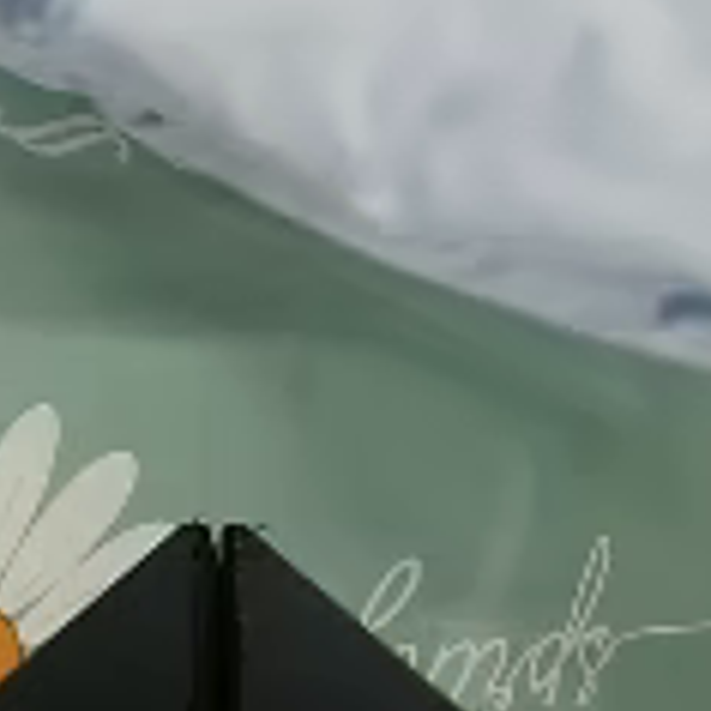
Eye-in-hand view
distance camera the spot at pixel (x=418, y=539)
A rough figure will do. Tell me briefly.
About 0.36 metres from the camera.

What distance separates the spot at pixel (x=448, y=641) from the camera? A rough figure will do. Tell me briefly.
Its depth is about 0.36 metres.

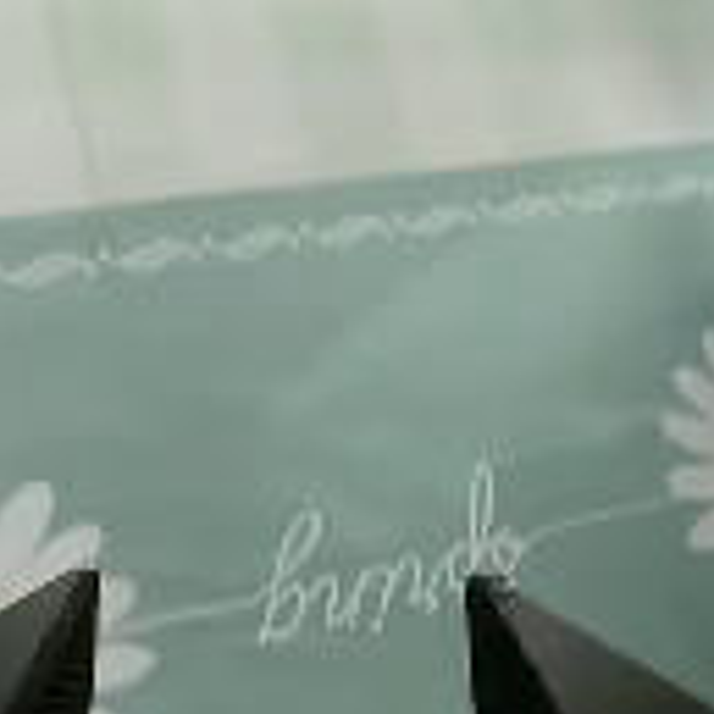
distance camera the spot at pixel (x=478, y=185)
A rough figure will do. Tell me briefly.
About 0.48 metres from the camera.

What distance separates the spot at pixel (x=113, y=312) from the camera? A rough figure will do. Tell me briefly.
Its depth is about 0.41 metres.

